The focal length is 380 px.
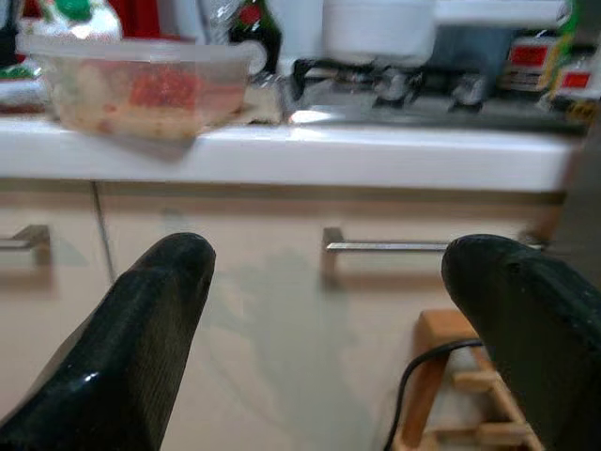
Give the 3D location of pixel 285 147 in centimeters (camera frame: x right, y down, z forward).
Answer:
(-1.1, -5.5, 28.4)

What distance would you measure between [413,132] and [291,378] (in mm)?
280

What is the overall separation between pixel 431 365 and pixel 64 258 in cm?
34.6

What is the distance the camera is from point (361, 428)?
17.61 inches

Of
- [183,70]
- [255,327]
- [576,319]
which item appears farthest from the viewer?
[255,327]

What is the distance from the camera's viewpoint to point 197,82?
0.826 ft

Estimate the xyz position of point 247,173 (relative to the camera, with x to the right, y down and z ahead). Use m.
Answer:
(-0.040, -0.036, 0.290)

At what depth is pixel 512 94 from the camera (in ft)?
2.119

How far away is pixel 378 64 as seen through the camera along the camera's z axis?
594 millimetres

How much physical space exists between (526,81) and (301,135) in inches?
20.87

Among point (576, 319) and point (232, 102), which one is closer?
point (576, 319)

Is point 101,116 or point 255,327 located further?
point 255,327

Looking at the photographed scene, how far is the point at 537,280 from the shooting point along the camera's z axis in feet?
0.230

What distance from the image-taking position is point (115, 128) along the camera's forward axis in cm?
26.8

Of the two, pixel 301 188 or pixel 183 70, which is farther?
pixel 301 188

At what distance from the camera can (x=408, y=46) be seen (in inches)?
22.73

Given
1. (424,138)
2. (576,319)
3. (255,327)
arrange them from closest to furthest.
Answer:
(576,319) → (424,138) → (255,327)

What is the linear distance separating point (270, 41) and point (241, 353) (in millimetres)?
538

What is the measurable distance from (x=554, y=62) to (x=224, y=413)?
0.690m

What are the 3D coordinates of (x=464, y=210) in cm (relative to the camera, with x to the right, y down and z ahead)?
(14.3, -0.8, 32.8)

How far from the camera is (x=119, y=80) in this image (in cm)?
24.9

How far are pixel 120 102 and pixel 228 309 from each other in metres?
0.205

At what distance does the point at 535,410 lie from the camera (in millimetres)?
72
